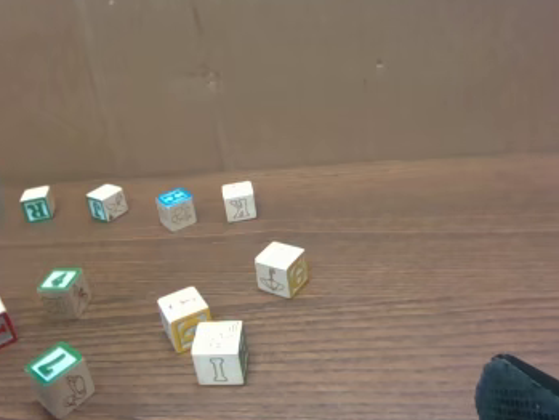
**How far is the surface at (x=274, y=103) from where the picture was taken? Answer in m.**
Approximately 0.609 meters

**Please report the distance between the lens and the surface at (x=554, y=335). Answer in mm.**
Approximately 354 millimeters

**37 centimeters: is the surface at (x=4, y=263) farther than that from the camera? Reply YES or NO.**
YES

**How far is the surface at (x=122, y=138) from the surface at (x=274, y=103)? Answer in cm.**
Approximately 20.6 centimeters

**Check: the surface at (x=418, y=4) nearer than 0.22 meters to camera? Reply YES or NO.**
NO

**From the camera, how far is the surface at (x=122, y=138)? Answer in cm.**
Approximately 65.7 centimeters

